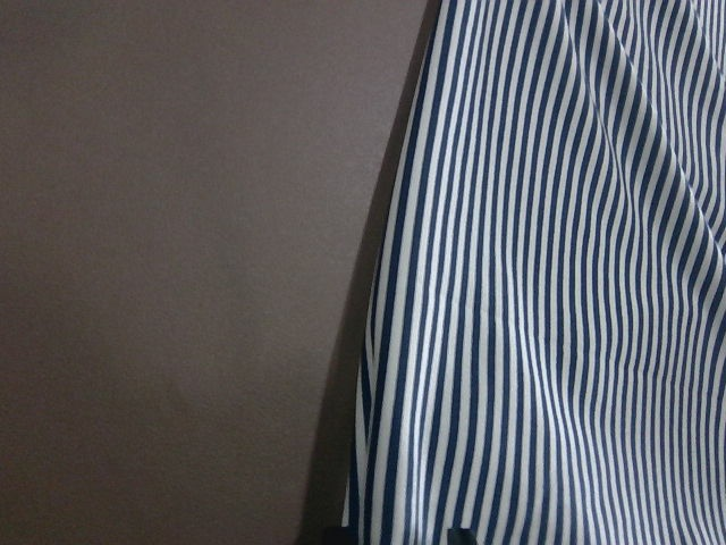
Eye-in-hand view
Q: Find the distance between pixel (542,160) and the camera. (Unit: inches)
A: 8.7 inches
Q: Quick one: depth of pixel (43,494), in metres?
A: 0.129 metres
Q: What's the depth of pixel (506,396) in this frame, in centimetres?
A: 18.5 centimetres
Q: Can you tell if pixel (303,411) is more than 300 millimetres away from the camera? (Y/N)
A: N
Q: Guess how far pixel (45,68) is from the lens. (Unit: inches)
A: 5.7 inches
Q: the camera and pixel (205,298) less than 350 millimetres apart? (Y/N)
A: Y
